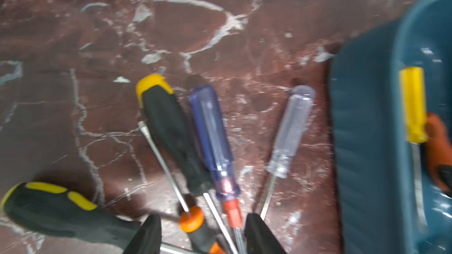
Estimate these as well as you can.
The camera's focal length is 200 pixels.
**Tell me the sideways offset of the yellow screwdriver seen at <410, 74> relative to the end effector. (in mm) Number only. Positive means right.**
+192

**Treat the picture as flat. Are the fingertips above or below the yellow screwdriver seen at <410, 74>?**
below

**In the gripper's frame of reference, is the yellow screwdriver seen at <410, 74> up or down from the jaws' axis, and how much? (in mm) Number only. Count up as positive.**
+32

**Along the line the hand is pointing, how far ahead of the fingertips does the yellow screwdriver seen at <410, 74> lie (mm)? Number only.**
115

